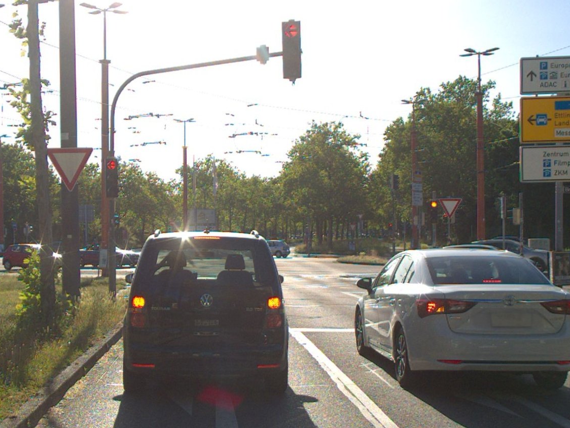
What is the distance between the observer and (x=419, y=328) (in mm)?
8668

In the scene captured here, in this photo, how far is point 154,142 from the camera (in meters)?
32.7

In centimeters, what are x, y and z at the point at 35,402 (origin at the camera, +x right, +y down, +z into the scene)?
(-219, 158, 698)

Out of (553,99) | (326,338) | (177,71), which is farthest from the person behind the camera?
(553,99)

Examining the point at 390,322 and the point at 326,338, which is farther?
the point at 326,338

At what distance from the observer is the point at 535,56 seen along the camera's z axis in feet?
76.4

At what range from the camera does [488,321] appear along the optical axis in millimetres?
8432

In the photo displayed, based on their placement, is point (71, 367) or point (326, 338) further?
point (326, 338)

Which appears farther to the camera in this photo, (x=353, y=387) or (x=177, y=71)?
(x=177, y=71)

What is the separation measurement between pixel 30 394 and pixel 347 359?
4825mm

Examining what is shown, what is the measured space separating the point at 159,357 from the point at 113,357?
10.5 feet

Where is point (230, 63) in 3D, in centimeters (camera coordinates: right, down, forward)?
(-116, -305, 1753)

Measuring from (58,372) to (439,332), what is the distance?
4.02m

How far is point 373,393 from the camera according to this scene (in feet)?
27.9

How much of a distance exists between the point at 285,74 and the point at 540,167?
9.40 metres

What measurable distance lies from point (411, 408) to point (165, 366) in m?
2.37

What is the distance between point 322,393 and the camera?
8591mm

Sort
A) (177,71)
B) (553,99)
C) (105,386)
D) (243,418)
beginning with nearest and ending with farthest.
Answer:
(243,418), (105,386), (177,71), (553,99)

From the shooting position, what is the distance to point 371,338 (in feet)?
37.1

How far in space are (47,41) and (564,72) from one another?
51.5ft

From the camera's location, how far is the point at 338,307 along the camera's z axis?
20248 mm

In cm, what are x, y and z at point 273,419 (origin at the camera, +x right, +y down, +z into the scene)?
(-11, 176, 735)

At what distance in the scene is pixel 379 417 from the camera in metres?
7.32
